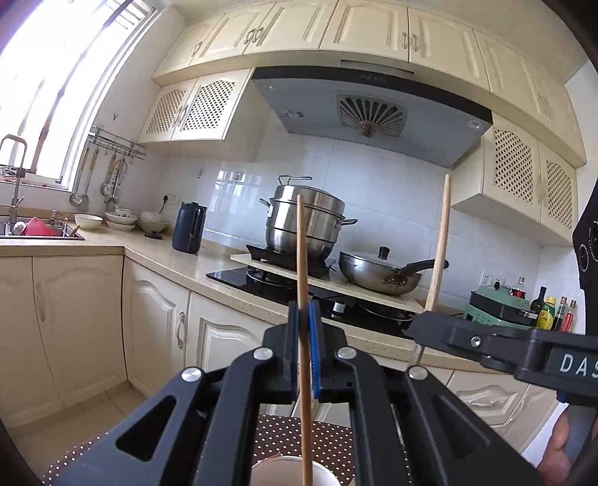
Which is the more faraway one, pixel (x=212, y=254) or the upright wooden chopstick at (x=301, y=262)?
pixel (x=212, y=254)
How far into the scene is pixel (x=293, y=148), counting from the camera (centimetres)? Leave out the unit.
117.4
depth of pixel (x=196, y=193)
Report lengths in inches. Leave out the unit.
52.7
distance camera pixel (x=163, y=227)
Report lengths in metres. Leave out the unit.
1.281
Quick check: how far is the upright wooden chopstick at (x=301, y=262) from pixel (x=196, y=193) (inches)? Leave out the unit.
55.8
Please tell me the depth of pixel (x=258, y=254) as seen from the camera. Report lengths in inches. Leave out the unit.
29.9
